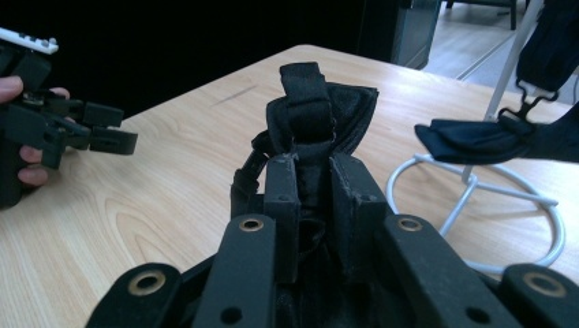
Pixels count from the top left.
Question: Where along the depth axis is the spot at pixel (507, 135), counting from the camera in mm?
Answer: 144 millimetres

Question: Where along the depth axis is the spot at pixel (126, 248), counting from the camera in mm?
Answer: 251 millimetres

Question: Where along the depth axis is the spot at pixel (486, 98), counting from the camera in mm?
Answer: 402 millimetres

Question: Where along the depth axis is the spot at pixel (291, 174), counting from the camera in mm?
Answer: 89 millimetres

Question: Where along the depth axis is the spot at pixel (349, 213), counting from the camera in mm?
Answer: 79 millimetres

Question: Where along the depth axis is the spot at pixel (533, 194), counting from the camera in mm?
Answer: 254 millimetres

